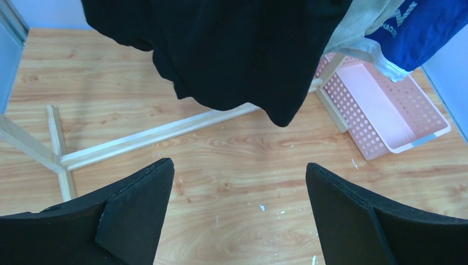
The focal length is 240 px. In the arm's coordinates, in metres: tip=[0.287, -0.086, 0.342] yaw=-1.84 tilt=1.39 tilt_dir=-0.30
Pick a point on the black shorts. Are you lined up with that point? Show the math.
Black shorts: at (232, 49)
Going straight down, the gripper lands at: (207, 233)
Gap right in the image ≈ -0.004 m
Gap up in the image ≈ 0.127 m
Image right, in the arm's axes = (cos(yaw), sin(yaw)) = (cos(-1.84), sin(-1.84)) = (-0.266, -0.964)
Image up, in the arm's axes = (-sin(yaw), cos(yaw)) = (0.964, -0.266)
Move = gap right · image right + gap up · image up = -0.004 · (-0.266, -0.964) + 0.127 · (0.964, -0.266) = (0.123, -0.030) m
New position = tip + move = (0.287, -0.086) + (0.123, -0.030) = (0.410, -0.116) m
Distance to move = √(0.123² + (-0.030)²) = 0.127 m
Lined up (within 0.02 m)? 0.127 ≥ 0.02, so no
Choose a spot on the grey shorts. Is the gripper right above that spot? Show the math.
Grey shorts: at (359, 25)
Going straight down, the gripper lands at: (207, 233)
Gap right in the image ≈ 0.133 m
Gap up in the image ≈ 0.179 m
Image right, in the arm's axes = (cos(yaw), sin(yaw)) = (cos(-1.84), sin(-1.84)) = (-0.266, -0.964)
Image up, in the arm's axes = (-sin(yaw), cos(yaw)) = (0.964, -0.266)
Move = gap right · image right + gap up · image up = 0.133 · (-0.266, -0.964) + 0.179 · (0.964, -0.266) = (0.137, -0.176) m
New position = tip + move = (0.287, -0.086) + (0.137, -0.176) = (0.424, -0.262) m
Distance to move = √(0.137² + (-0.176)²) = 0.223 m
Lined up (within 0.02 m)? 0.223 ≥ 0.02, so no
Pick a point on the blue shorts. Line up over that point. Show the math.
Blue shorts: at (419, 30)
Going straight down, the gripper lands at: (207, 233)
Gap right in the image ≈ 0.213 m
Gap up in the image ≈ 0.190 m
Image right, in the arm's axes = (cos(yaw), sin(yaw)) = (cos(-1.84), sin(-1.84)) = (-0.266, -0.964)
Image up, in the arm's axes = (-sin(yaw), cos(yaw)) = (0.964, -0.266)
Move = gap right · image right + gap up · image up = 0.213 · (-0.266, -0.964) + 0.190 · (0.964, -0.266) = (0.127, -0.256) m
New position = tip + move = (0.287, -0.086) + (0.127, -0.256) = (0.414, -0.342) m
Distance to move = √(0.127² + (-0.256)²) = 0.286 m
Lined up already (within 0.02 m)? 0.286 ≥ 0.02, so no
